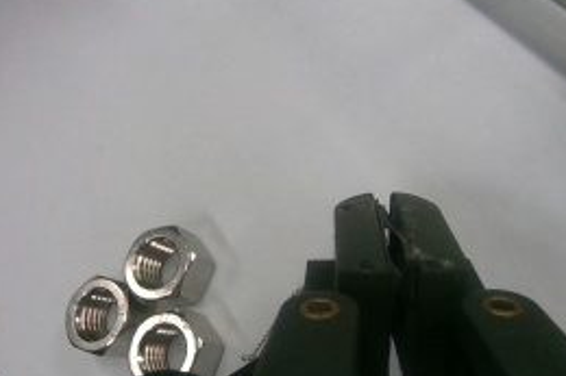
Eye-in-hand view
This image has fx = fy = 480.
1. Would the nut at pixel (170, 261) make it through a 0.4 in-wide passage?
no
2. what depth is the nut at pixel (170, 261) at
Approximately 13.6 cm.
